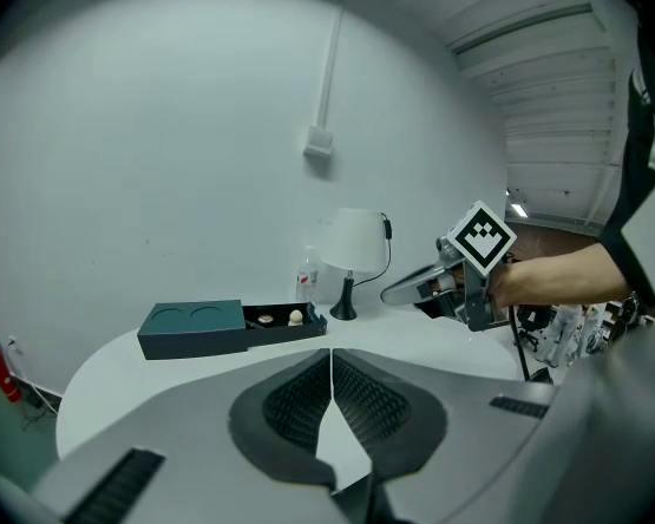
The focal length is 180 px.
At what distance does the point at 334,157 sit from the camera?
0.584 meters

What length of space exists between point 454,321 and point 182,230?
1.053m

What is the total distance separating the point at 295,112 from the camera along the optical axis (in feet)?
1.619

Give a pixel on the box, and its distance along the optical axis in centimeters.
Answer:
(190, 327), 32.1 centimeters

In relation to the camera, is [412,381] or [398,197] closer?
[412,381]

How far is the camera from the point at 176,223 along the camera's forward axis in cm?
44.1

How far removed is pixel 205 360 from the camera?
1.047 ft

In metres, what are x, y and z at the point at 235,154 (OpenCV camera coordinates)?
(-0.281, -0.332, 0.463)

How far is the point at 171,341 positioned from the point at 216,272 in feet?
0.898

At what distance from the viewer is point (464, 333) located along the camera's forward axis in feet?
1.761

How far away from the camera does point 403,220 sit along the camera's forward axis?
767mm

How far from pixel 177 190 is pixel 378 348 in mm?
743

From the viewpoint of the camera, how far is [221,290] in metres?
0.539

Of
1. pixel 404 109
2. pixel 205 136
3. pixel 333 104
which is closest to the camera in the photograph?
pixel 205 136

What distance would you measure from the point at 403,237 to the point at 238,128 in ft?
2.548

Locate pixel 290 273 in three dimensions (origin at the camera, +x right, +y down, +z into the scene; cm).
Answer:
(-12.9, 4.0, 62.0)

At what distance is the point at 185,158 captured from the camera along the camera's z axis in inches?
16.02
